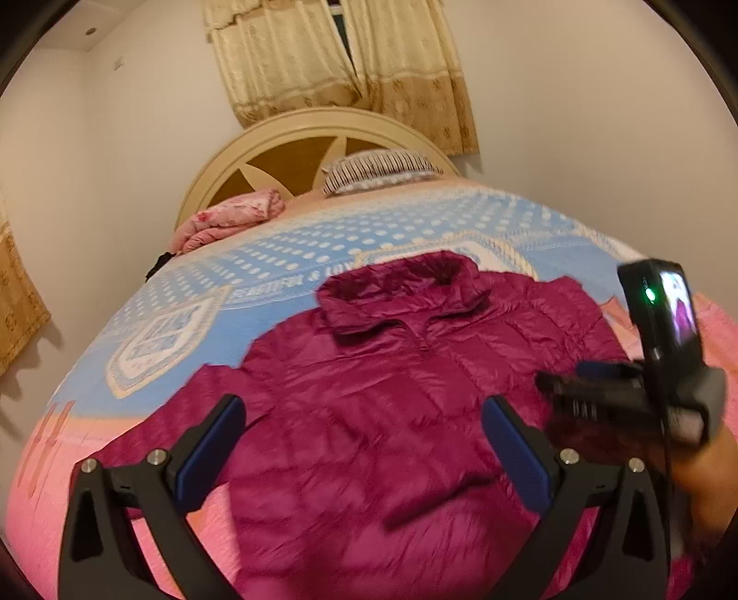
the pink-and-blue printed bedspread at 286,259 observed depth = 0.694 m.
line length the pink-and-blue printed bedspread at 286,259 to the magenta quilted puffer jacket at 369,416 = 0.543 m.
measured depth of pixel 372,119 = 1.389 m.
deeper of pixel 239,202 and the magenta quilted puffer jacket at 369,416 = Pixel 239,202.
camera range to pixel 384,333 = 0.338 m.
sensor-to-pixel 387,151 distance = 1.378 m.
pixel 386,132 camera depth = 1.436 m.
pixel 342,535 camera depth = 0.157 m.
